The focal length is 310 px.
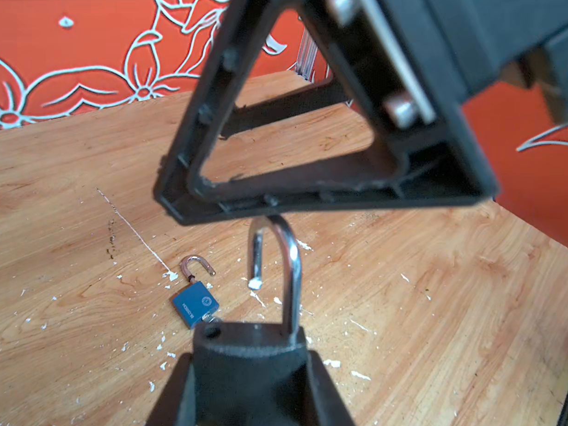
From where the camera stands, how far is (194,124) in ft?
0.247

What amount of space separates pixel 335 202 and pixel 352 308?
1.098 ft

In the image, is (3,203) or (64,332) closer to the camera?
(64,332)

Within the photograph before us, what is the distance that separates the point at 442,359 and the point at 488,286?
0.148 metres

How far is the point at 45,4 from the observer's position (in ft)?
1.325

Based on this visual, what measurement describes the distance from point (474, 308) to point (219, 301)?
0.321 metres

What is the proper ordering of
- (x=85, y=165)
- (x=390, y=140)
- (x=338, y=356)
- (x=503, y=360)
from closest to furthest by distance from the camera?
(x=390, y=140) < (x=338, y=356) < (x=503, y=360) < (x=85, y=165)

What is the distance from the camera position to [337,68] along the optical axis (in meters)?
0.063

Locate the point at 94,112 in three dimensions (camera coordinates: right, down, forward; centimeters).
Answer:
(-34.5, -17.1, 51.4)

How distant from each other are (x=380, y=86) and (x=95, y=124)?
1.850 feet

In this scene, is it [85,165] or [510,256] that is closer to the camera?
[85,165]

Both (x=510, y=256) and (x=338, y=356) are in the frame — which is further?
(x=510, y=256)

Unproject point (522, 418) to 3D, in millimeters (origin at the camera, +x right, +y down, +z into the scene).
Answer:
(232, 189, 355)

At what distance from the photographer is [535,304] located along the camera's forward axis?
465mm

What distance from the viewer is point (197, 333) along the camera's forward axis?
0.089 metres

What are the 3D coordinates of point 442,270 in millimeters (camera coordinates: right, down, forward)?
(212, 72, 465)

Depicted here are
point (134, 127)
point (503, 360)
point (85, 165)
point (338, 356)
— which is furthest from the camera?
point (134, 127)

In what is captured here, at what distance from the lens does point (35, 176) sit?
0.394m

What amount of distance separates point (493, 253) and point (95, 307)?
547mm

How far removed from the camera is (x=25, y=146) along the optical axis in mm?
423

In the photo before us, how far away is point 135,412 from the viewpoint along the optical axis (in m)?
0.265

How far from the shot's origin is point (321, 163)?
3.21 inches
